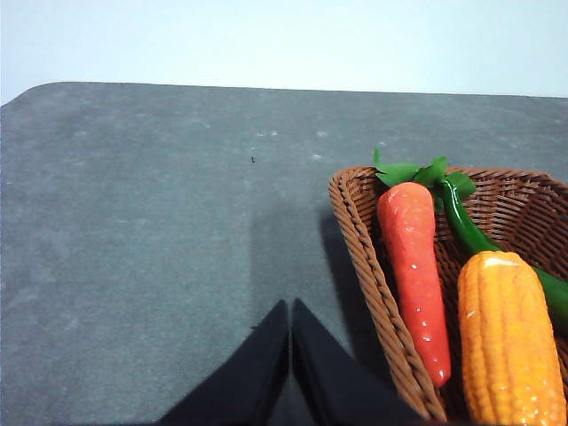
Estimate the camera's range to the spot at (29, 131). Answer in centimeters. It's roughly 50.3cm from the lens.
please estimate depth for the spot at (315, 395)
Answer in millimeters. 78mm or so.
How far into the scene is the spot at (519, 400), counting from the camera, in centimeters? Close to 17.1cm.
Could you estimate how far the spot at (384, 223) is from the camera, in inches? 11.4in.
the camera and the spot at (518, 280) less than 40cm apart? yes
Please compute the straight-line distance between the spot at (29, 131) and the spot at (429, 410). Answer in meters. Approximately 0.544m.
